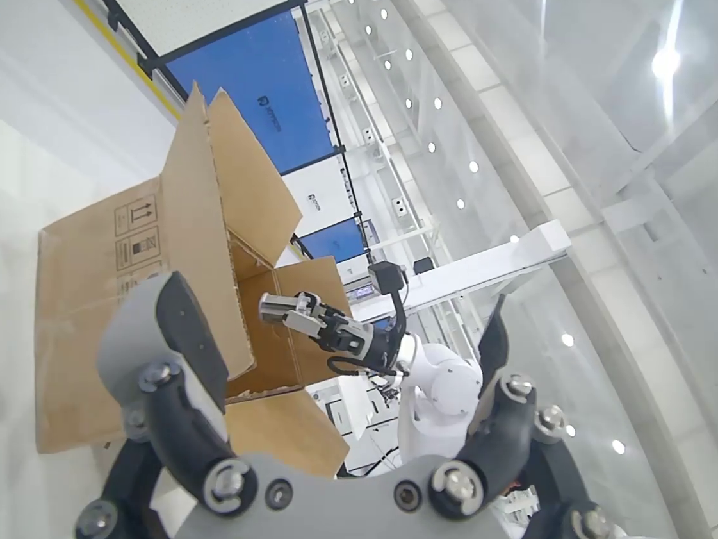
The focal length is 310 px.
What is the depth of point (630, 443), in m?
4.250
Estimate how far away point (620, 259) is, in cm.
411.5
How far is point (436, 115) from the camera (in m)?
6.094
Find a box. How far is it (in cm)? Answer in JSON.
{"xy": [211, 215], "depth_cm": 21.1}
